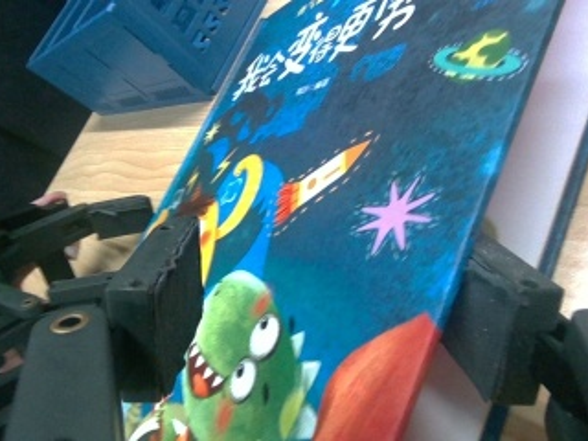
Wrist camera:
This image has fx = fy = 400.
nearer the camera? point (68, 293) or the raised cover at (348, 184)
The raised cover at (348, 184).
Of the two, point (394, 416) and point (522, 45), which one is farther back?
Point (522, 45).
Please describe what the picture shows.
The picture shows black gripper jaws around an illustrated book with a cartoon dinosaur and a rocket on its cover, with a plastic container and a wooden surface behind it.
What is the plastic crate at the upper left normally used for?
It is normally used for storing or carrying items.
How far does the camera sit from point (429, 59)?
119 mm.
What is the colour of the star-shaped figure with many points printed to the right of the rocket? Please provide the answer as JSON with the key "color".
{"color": "purple"}
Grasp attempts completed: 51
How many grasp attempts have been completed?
A total of 51 grasp attempts have been completed.
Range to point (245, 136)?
212 mm.
